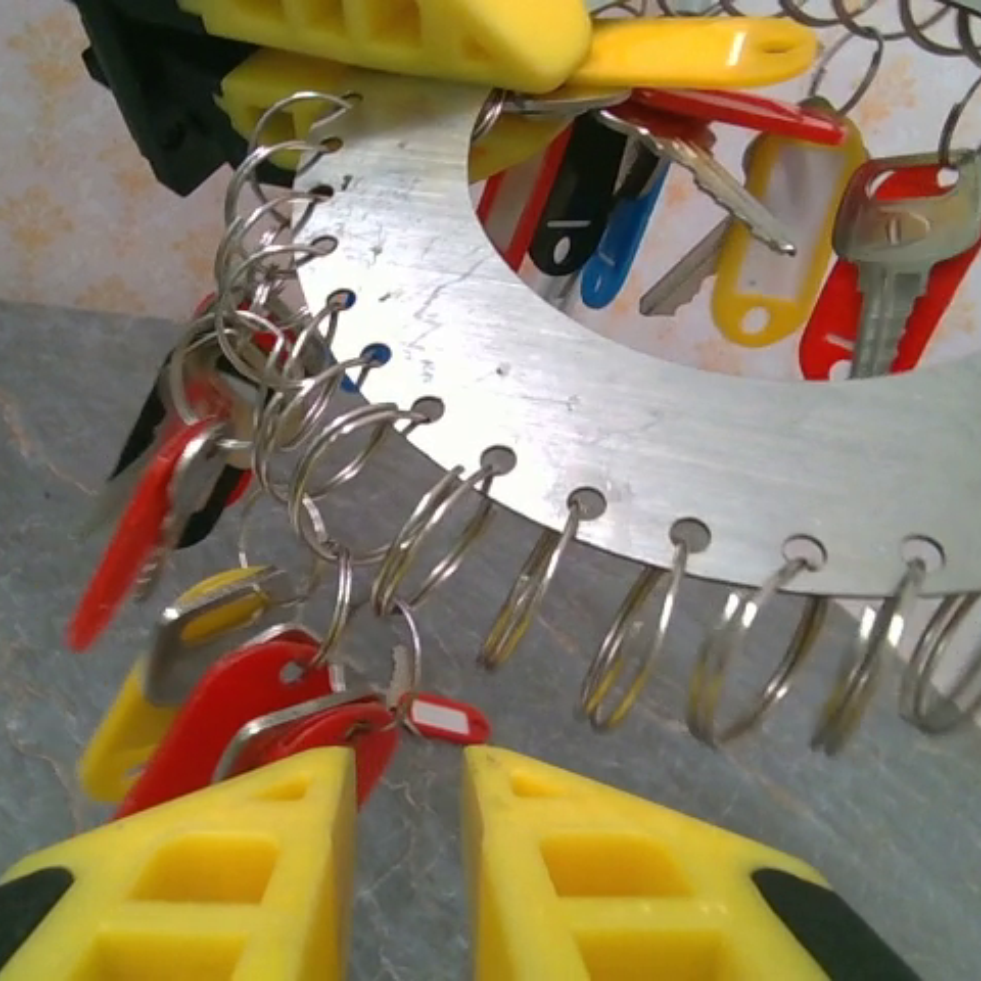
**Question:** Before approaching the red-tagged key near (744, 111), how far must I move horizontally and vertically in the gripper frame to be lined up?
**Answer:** Right 0.057 m; up 0.070 m

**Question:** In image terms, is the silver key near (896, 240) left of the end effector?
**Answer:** No

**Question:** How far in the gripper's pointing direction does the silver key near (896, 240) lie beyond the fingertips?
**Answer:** Approximately 0.082 m

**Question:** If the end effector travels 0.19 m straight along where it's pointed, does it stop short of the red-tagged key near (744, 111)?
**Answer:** No

